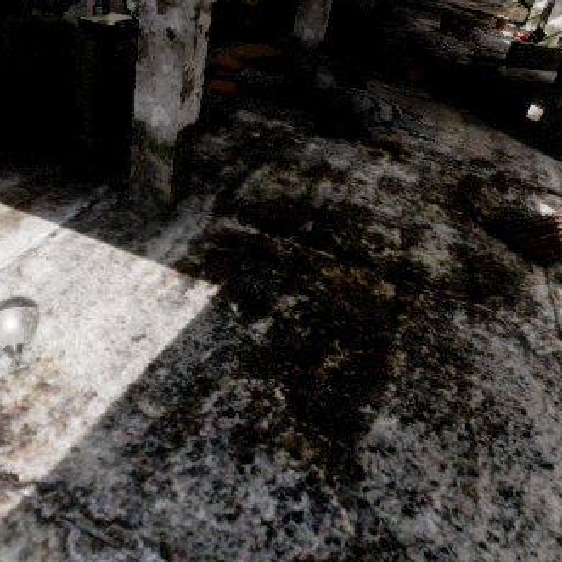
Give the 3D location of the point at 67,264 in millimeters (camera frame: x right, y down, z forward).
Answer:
(-2078, -187, 5168)

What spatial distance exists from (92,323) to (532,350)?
4.05 metres

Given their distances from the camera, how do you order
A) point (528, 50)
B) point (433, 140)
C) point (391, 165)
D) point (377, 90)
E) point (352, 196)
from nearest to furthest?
point (352, 196) → point (391, 165) → point (433, 140) → point (377, 90) → point (528, 50)

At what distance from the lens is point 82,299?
15.9 ft

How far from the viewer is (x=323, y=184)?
24.8 ft

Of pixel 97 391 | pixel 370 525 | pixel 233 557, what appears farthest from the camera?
pixel 97 391

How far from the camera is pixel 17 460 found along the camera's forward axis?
3608 millimetres

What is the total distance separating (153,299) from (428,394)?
248cm

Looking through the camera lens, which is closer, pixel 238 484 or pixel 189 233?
pixel 238 484

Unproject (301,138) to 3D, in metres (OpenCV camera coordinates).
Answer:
(0.33, -2.40, 8.78)

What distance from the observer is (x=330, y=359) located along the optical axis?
4892mm

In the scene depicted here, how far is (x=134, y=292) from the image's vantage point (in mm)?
5044

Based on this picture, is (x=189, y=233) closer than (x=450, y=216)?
Yes

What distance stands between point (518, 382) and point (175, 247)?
343 centimetres

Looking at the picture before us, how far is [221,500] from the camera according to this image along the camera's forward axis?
12.2 feet

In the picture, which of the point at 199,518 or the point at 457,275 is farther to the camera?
the point at 457,275

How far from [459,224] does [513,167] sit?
9.49 ft

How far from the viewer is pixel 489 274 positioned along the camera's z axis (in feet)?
21.3

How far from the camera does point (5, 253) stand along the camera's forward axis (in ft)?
16.7

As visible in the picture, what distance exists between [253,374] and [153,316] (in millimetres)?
1030

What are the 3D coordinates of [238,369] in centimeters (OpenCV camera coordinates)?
(-36, 67, 459)

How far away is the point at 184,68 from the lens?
5201mm

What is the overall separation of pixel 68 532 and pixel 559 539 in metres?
3.08
